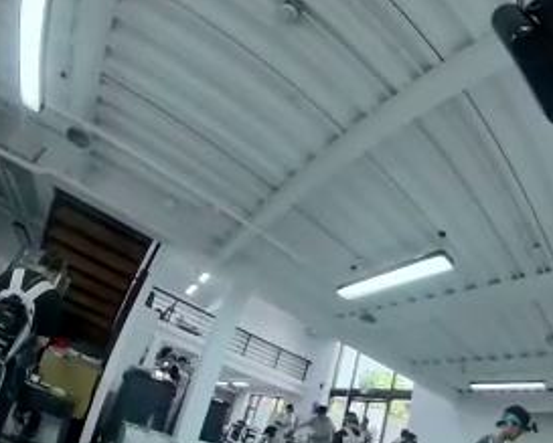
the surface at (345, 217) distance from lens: 2.49 metres
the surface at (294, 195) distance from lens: 2.27 metres
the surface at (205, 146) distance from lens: 2.42 metres
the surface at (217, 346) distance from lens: 2.96 metres
